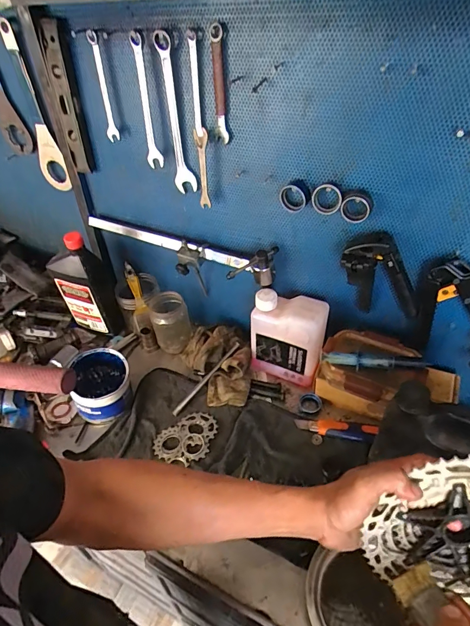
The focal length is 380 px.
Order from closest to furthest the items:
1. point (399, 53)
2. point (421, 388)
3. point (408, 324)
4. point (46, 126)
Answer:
point (399, 53) → point (421, 388) → point (408, 324) → point (46, 126)

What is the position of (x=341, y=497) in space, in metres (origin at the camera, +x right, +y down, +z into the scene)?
(0.102, 0.178, 0.362)

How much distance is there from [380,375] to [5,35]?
0.764m

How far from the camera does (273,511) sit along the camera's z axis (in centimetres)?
37.5

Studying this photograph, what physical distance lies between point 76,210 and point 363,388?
2.147ft

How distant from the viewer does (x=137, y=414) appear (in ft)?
2.188

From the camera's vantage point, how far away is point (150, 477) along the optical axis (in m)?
0.372

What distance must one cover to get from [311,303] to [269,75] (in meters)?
0.329

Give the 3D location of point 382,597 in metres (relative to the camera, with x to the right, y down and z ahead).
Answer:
(0.181, 0.350, 0.462)

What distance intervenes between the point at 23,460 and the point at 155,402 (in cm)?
38.5

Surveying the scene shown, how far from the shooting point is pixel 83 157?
0.677 m

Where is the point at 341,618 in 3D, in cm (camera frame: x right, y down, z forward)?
(13.4, 38.6, 47.4)

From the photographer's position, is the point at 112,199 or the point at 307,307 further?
the point at 112,199

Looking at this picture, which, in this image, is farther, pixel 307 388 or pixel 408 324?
pixel 307 388

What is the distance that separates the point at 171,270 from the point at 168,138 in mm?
267

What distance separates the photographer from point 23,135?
2.337 feet

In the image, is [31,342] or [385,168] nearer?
[385,168]

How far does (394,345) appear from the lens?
0.581 metres

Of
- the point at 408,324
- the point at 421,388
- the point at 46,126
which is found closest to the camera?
the point at 421,388

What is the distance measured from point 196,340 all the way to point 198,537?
1.276 feet

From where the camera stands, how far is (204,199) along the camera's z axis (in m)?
0.592

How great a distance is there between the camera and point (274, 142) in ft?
1.710

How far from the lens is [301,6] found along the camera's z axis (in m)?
0.403
